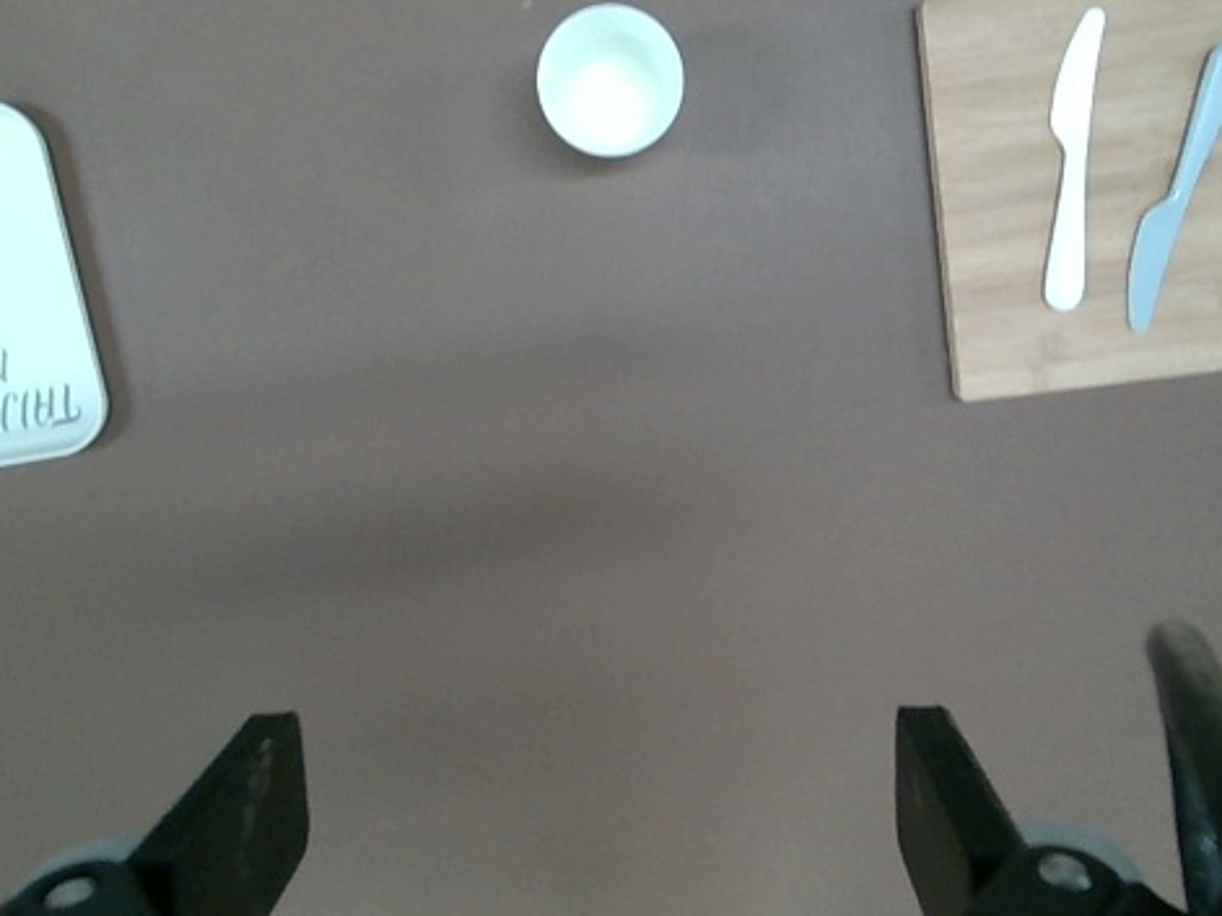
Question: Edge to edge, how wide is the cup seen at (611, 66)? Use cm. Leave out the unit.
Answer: 7.9

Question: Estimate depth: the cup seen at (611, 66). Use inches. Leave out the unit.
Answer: 22.1

